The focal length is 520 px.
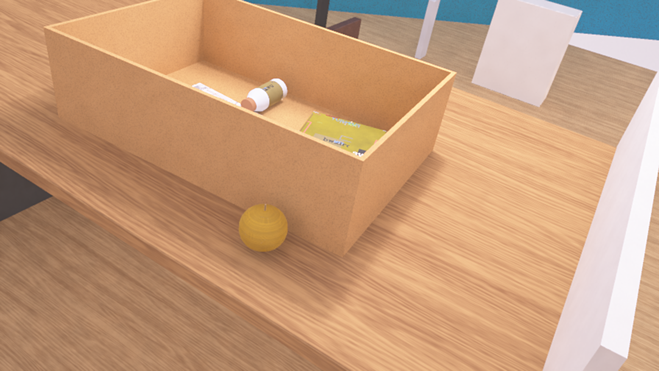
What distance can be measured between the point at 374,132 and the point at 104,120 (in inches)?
19.57

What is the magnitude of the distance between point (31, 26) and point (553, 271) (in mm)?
1279

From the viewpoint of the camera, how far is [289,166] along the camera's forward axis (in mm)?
740

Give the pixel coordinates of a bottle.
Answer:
(265, 96)

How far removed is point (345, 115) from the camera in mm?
1128

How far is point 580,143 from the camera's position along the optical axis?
47.16 inches

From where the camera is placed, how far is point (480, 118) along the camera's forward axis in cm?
122.5

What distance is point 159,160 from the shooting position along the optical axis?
87.7 centimetres

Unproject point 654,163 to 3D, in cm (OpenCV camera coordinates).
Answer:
(42.4, -2.8, 68.1)

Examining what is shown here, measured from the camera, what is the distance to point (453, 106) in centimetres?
125.9

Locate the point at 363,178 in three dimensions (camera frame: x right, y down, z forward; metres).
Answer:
(0.046, -0.009, 0.705)

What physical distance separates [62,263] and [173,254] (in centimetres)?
123.8

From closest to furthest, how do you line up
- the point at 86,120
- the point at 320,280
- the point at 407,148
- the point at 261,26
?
the point at 320,280 < the point at 407,148 < the point at 86,120 < the point at 261,26

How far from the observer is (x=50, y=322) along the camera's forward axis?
1.560m

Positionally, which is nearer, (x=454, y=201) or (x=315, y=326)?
(x=315, y=326)

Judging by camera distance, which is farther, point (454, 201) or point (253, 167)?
point (454, 201)

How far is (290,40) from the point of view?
3.647 feet

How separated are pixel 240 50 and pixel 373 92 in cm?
33.6
